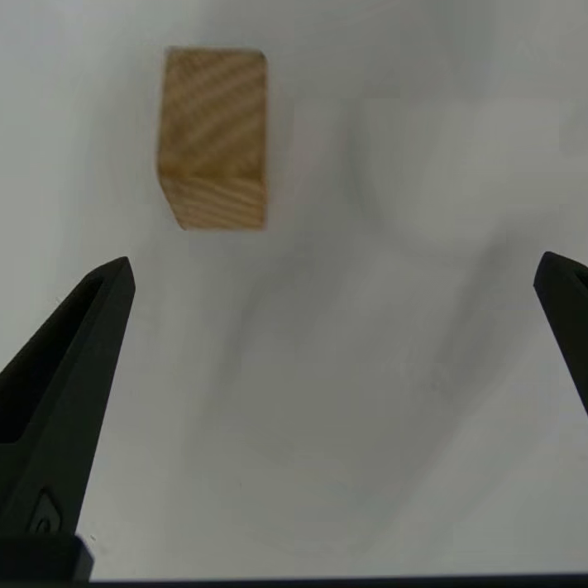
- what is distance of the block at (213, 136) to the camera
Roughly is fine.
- Around 0.13 meters
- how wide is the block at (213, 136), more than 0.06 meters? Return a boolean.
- False
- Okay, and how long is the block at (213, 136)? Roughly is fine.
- Around 0.05 meters
